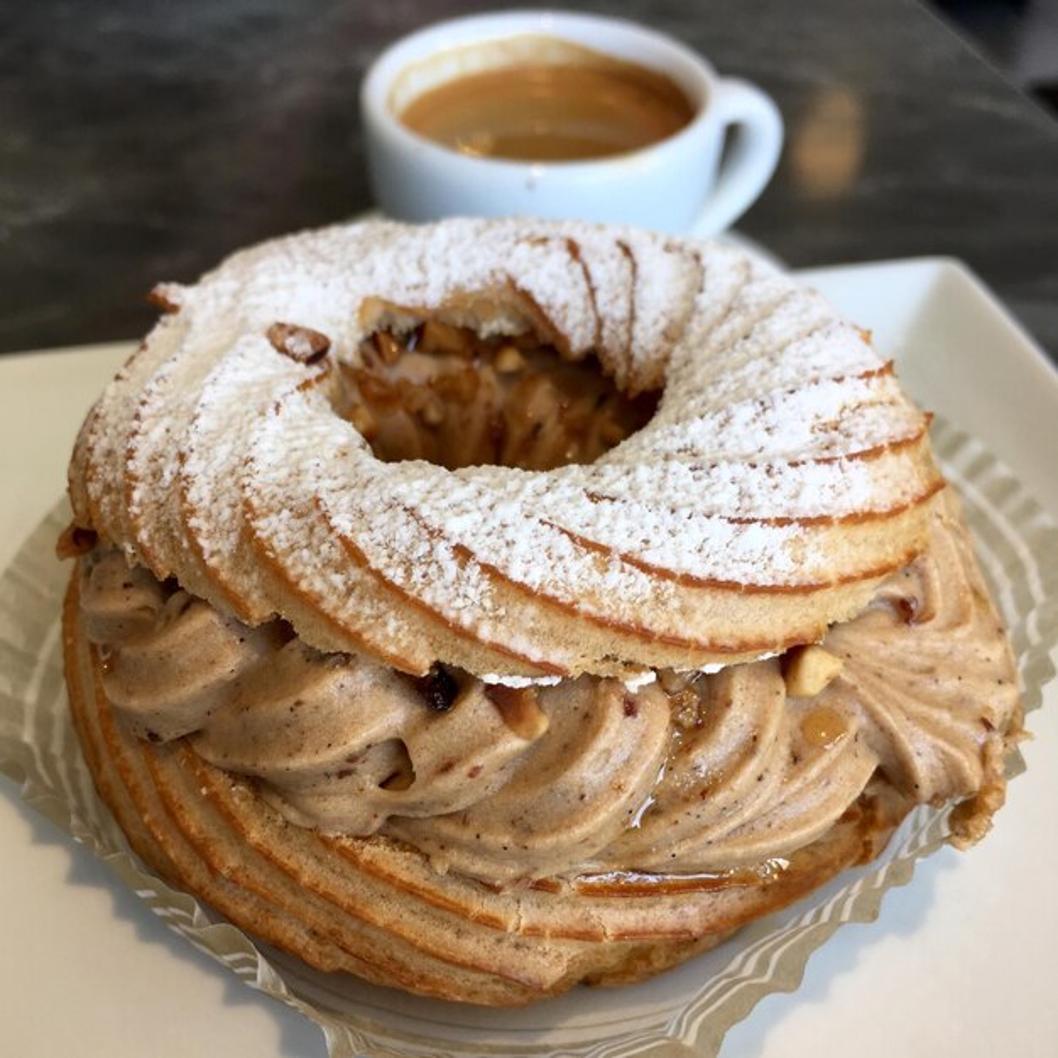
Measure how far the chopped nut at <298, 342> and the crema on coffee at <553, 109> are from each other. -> About 0.133 m
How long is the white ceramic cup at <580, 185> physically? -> About 0.074 m
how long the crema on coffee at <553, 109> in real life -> About 0.055 m
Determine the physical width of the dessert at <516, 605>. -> About 0.087 m
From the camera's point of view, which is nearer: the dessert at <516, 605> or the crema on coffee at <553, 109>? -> The dessert
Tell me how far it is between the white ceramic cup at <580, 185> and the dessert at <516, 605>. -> About 0.130 m
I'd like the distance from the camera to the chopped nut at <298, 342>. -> About 0.220 m
